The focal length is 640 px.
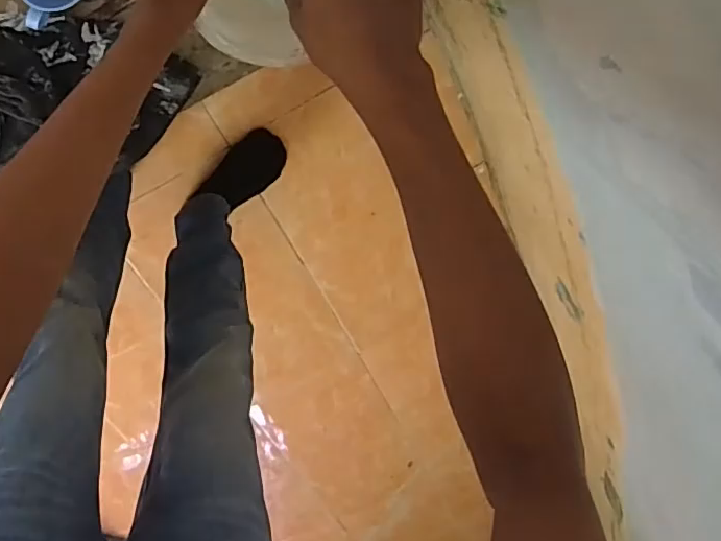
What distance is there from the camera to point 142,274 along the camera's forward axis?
1.22 metres

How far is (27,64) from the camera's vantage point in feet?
1.67

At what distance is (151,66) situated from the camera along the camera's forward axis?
390 mm

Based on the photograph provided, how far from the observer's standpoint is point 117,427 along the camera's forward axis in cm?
141.6

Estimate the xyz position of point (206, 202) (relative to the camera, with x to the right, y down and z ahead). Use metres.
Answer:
(-0.272, -0.119, 1.106)

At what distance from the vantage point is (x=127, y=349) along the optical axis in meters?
1.33

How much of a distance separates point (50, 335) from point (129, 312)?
632 mm

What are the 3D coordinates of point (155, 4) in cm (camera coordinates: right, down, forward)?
(-12.8, -17.2, 37.6)

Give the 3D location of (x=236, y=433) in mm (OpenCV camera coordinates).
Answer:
(-137, 195, 741)

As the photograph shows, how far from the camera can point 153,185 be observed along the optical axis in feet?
3.74

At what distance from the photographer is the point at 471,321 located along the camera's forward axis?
38.1 centimetres

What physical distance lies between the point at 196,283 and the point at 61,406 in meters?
0.36

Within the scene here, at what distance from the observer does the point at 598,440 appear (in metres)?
1.41

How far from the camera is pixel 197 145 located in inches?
43.51
